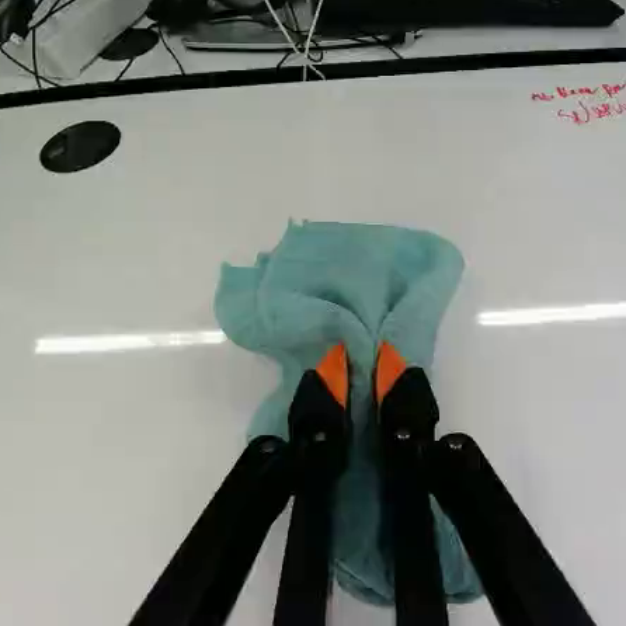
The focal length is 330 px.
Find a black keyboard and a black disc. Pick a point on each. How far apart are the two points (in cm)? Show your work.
Black keyboard: at (360, 4), depth: about 45.4 cm
Black disc: at (83, 145), depth: about 38.0 cm
Offset in the image plane: about 39.2 cm
Depth offset = 45.4 - 38.0 = 7.4 cm
Distance = sqrt(offset in the image plane^2 + depth offset^2) = sqrt(39.2^2 + 7.4^2) = 39.9 cm
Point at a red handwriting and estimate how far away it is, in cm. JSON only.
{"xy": [584, 114], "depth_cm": 39.3}
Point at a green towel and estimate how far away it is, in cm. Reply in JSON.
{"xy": [360, 285], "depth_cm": 21.3}
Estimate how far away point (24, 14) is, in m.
0.436
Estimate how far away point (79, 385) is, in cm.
25.0
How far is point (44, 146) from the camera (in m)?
0.381
